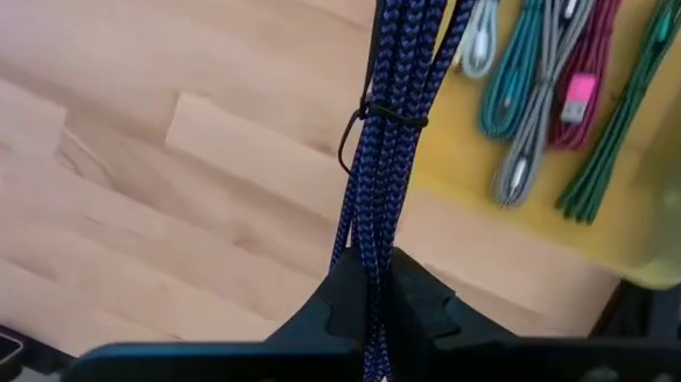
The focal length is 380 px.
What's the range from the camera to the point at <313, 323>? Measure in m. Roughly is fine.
0.06 meters
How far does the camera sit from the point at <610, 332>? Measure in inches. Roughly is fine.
11 inches
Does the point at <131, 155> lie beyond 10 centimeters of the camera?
yep
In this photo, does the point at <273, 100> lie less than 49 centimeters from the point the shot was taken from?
yep
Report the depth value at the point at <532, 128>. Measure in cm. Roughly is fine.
25 centimeters
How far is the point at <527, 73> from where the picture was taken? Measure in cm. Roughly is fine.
25 centimeters
